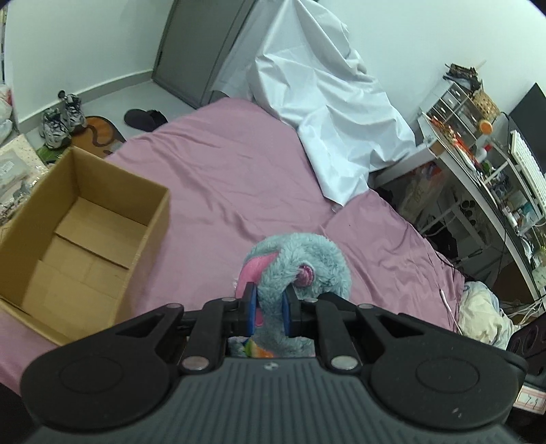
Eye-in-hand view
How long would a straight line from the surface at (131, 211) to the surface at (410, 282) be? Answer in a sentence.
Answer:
It's about 55 cm.
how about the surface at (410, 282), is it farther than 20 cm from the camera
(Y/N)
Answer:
Y
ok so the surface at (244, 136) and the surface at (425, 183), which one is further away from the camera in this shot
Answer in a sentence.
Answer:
It's the surface at (425, 183).
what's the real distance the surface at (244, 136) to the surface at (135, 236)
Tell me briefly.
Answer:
Roughly 32 cm.
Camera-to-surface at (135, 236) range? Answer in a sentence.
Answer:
The camera is 30 cm from the surface at (135, 236).
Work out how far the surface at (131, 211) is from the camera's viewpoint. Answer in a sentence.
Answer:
I'd estimate 29 cm.
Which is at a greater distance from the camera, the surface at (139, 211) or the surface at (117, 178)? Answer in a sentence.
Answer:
The surface at (139, 211) is farther.
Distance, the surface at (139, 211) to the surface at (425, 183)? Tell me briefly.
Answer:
Looks like 94 cm.
